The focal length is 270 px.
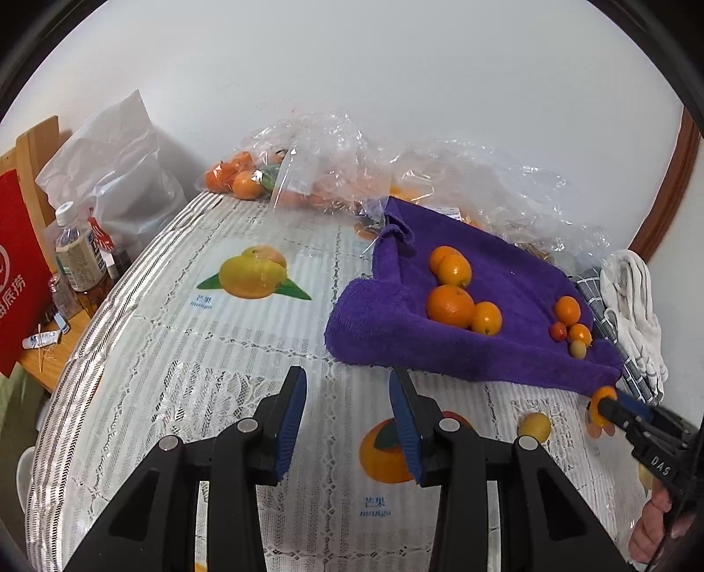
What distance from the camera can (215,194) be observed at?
285 mm

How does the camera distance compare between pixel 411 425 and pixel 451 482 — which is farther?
pixel 411 425

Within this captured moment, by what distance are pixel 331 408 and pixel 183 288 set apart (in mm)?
138

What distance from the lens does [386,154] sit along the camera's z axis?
1.125ft

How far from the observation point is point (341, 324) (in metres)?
0.165

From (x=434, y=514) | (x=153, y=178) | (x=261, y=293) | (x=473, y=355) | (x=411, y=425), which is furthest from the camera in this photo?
(x=153, y=178)

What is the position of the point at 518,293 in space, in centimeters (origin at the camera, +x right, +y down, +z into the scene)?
(21.9, -1.5, 30.0)

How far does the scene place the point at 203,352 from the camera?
0.148 meters

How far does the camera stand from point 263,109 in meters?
0.317

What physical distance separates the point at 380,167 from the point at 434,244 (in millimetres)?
116

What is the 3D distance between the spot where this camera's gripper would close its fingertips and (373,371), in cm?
4.7

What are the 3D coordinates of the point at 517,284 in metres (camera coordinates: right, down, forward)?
(0.226, -0.028, 0.314)

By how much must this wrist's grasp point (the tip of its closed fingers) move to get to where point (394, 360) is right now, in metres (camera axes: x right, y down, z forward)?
(0.030, 0.002, 0.044)

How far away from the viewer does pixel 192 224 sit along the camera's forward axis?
233mm

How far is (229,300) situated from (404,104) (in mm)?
357

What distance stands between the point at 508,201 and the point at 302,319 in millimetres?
371

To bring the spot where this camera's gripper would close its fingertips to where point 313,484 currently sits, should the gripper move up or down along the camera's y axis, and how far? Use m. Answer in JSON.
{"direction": "down", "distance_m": 0.055}

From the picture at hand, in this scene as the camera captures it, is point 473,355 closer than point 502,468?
No

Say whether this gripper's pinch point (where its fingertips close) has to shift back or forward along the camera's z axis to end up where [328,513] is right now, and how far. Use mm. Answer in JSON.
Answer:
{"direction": "back", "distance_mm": 27}

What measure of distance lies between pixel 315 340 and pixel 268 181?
200mm

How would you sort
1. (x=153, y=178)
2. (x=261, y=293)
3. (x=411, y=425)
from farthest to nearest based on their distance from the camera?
(x=153, y=178), (x=261, y=293), (x=411, y=425)

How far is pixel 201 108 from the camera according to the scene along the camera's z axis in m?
0.302

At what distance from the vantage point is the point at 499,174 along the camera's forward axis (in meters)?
0.337

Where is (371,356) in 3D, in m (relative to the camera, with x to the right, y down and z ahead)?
(0.014, 0.033, 0.170)

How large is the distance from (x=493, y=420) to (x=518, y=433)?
2.7 cm

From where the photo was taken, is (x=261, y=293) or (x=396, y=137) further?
(x=396, y=137)

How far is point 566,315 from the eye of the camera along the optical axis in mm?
267
